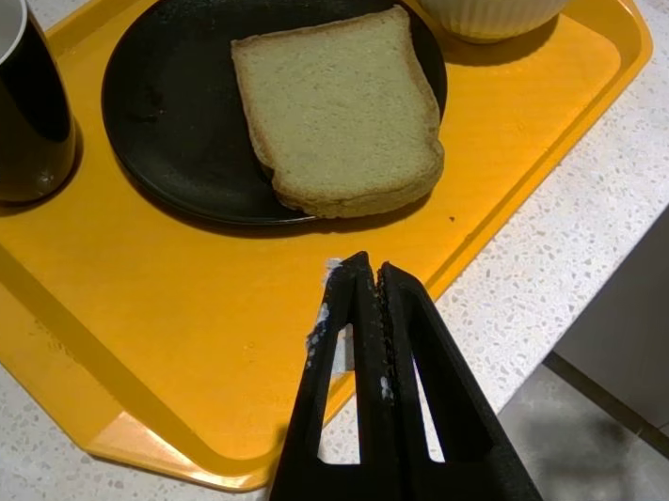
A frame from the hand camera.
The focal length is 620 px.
1. Report x, y, z in m for the bread, relative to the camera, with axes x right, y down, z forward.
(0.013, -0.110, 0.349)
